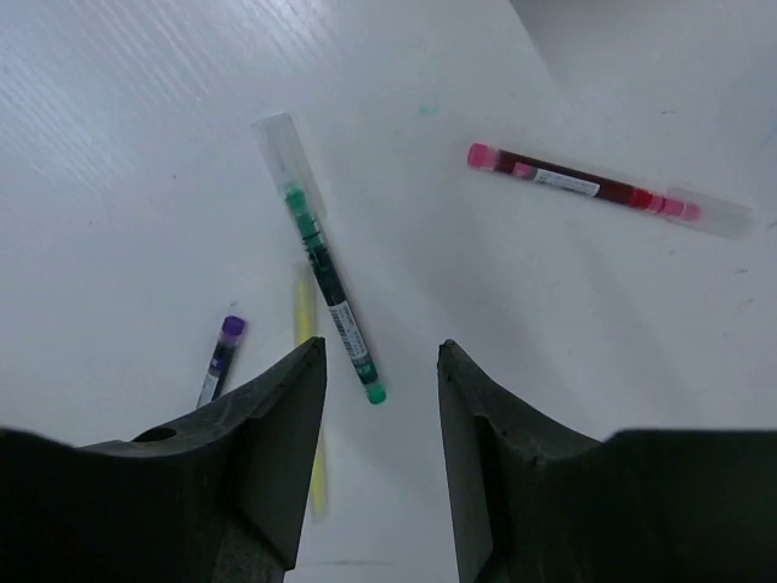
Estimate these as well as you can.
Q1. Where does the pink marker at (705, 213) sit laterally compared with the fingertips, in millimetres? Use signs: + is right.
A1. +153

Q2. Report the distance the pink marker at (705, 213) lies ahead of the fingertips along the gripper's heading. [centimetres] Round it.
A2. 9

